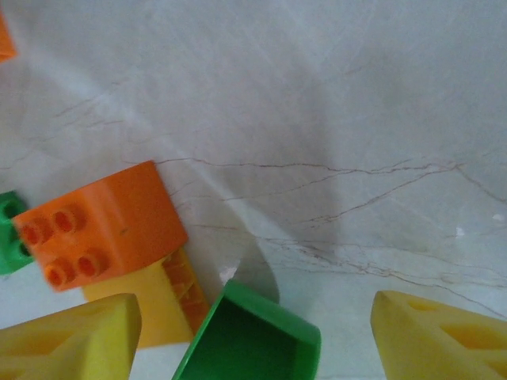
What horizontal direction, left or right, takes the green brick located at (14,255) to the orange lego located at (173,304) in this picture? right
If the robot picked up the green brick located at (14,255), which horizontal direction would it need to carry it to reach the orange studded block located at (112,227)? right
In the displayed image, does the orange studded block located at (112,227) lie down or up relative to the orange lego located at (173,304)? up
